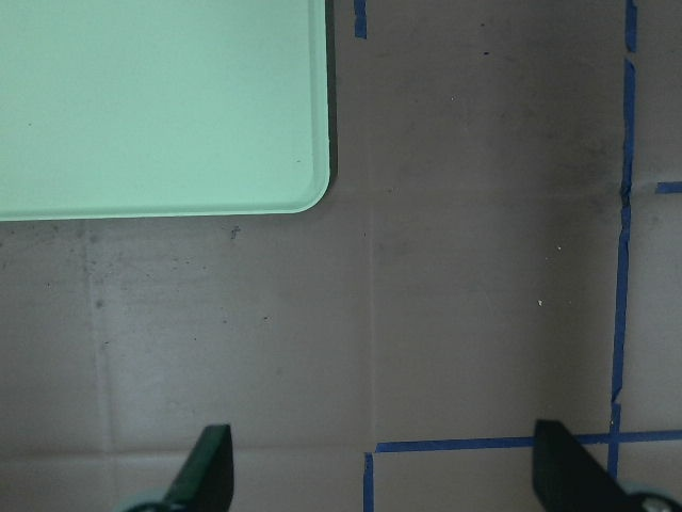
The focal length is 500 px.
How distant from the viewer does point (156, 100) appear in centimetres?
42.6

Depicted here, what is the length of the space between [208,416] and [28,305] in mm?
191

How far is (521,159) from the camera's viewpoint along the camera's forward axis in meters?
0.443

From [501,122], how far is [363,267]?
0.580 ft

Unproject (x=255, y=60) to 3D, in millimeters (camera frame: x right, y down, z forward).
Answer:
(-76, -168, 426)

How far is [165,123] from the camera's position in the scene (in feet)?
1.406

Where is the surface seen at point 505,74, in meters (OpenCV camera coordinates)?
(0.142, -0.159, 0.434)

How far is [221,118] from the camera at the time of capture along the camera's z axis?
43.0 cm

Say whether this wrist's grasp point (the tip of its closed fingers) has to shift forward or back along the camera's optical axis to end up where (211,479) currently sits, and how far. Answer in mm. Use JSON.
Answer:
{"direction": "back", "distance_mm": 37}

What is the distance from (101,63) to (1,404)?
0.323m

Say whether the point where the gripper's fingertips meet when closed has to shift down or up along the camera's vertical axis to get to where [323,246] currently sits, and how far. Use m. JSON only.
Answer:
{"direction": "up", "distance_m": 0.066}

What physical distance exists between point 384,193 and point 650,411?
0.331m

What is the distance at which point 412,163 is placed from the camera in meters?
0.440

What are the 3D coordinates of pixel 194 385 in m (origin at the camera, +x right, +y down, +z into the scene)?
(-0.137, 0.120, 0.458)

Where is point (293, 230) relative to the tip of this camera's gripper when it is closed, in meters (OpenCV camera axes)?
(-0.056, -0.080, 0.284)

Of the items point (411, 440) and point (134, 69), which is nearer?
point (134, 69)

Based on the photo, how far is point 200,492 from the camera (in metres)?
0.115

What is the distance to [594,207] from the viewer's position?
0.449 meters

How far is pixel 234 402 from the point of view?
18.14 inches

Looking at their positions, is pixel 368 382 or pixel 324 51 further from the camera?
pixel 368 382

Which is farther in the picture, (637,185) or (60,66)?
(637,185)

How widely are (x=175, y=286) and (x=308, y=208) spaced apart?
0.139 meters

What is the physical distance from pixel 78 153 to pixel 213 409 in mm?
258

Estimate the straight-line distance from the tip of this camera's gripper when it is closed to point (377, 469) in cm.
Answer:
34.5

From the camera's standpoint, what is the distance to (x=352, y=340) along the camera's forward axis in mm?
457
